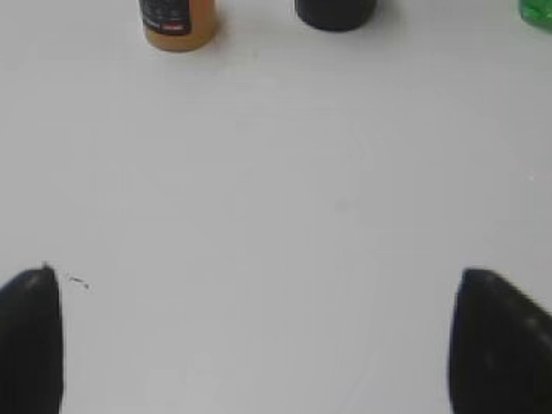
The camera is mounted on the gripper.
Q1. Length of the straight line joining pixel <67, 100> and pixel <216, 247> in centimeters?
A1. 15.5

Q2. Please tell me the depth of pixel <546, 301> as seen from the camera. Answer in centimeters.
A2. 40.9

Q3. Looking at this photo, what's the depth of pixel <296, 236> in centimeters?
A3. 43.1

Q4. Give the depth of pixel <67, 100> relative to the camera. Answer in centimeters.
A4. 49.2

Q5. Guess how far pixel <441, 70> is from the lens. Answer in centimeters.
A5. 52.0

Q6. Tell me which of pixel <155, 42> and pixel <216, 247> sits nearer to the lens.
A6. pixel <216, 247>

